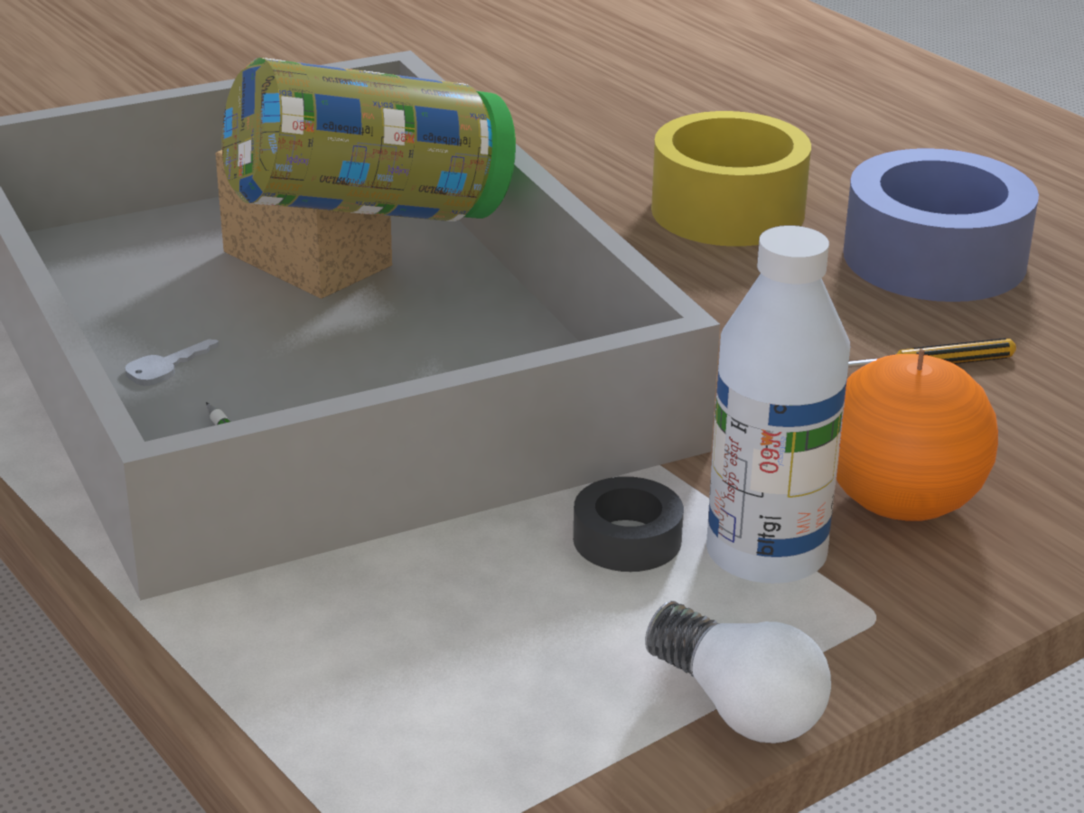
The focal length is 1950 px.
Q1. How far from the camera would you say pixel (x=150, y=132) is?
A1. 120.0cm

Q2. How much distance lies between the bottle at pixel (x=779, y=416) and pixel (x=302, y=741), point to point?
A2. 24.9cm

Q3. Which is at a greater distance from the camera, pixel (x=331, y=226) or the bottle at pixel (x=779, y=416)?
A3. pixel (x=331, y=226)

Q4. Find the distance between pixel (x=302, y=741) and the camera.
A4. 80.8cm

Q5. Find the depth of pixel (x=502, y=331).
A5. 109.9cm

